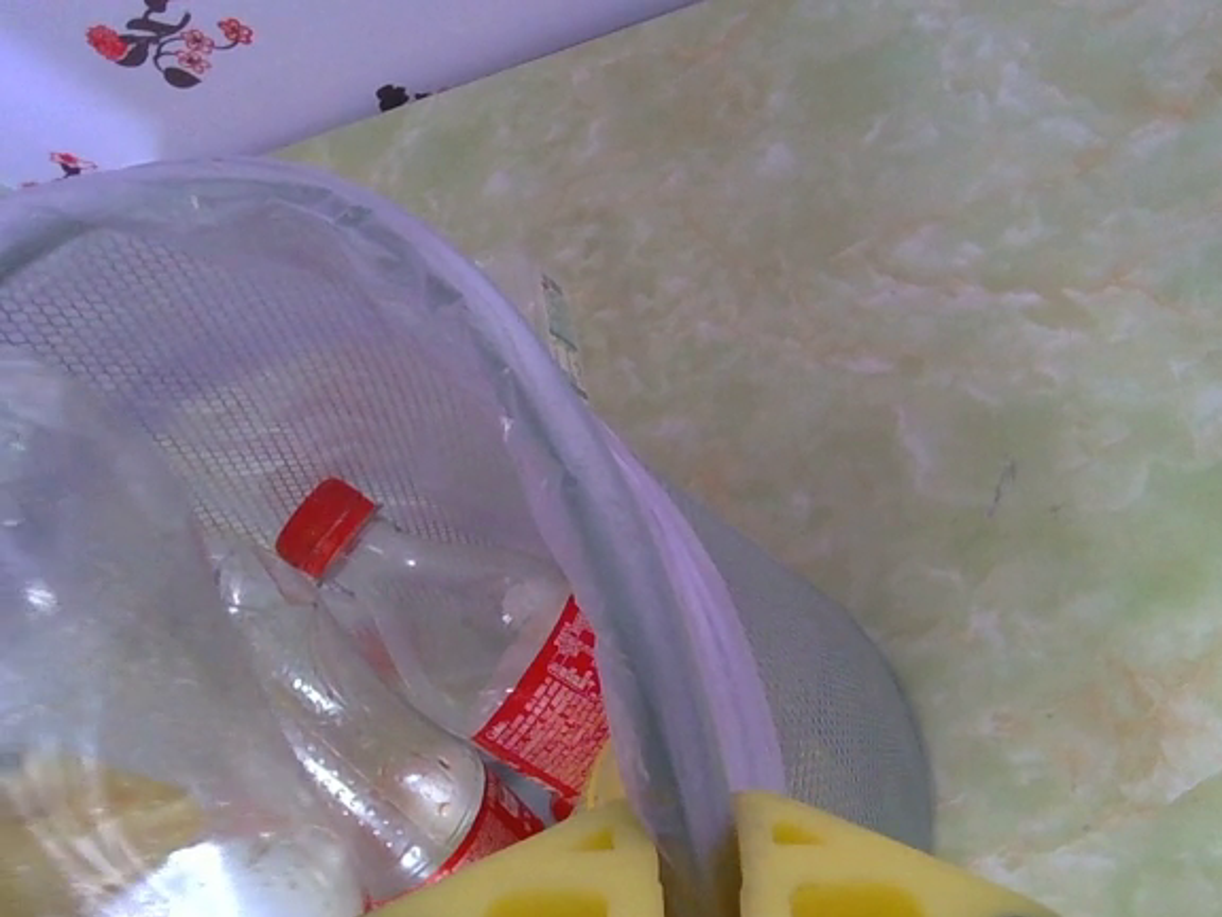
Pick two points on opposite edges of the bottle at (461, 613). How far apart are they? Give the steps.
True span: about 6.2 cm
Edges: (407, 698), (502, 549)
Span in the image = sqrt((502 - 407)^2 + (698 - 549)^2) = 177 px
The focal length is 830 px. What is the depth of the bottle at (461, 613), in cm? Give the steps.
Distance from the camera = focal length * true span / span in the image = 830 * 6.2 / 177 = 29.1 cm
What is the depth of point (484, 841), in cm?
26.9
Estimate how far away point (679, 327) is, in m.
0.428
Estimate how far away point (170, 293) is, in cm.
18.7
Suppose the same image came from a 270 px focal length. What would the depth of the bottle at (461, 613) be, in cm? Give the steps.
Distance from the camera = focal length * true span / span in the image = 270 * 6.2 / 177 = 9.5 cm
